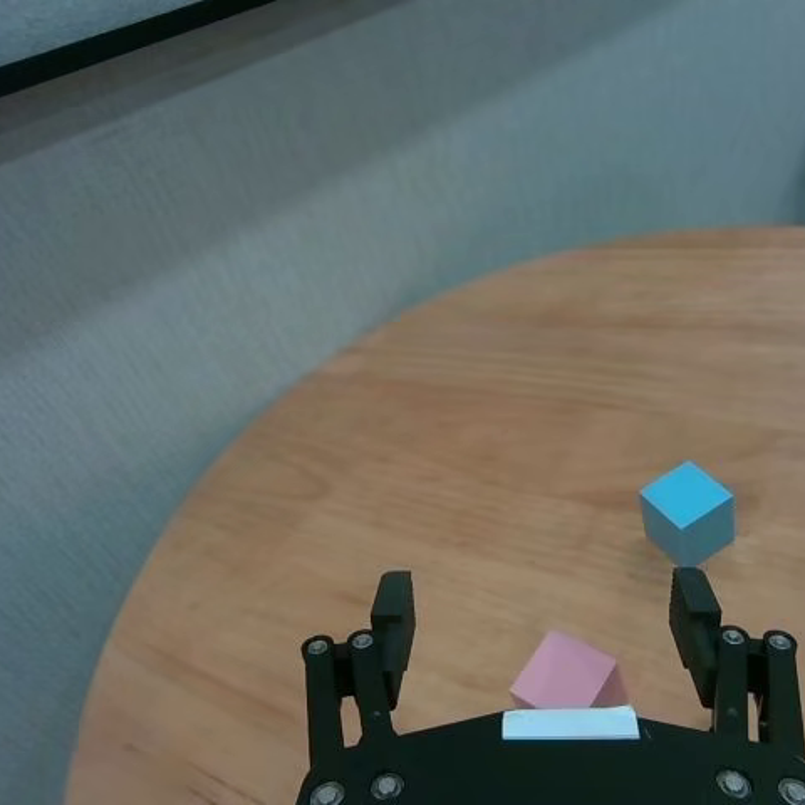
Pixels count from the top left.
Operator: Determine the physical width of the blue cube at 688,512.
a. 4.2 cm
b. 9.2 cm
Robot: a. 4.2 cm
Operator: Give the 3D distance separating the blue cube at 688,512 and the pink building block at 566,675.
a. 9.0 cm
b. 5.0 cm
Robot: a. 9.0 cm
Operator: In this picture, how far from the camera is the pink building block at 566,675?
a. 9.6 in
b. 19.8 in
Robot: a. 9.6 in
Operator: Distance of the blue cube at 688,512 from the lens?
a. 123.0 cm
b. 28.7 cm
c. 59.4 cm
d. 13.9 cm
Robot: b. 28.7 cm
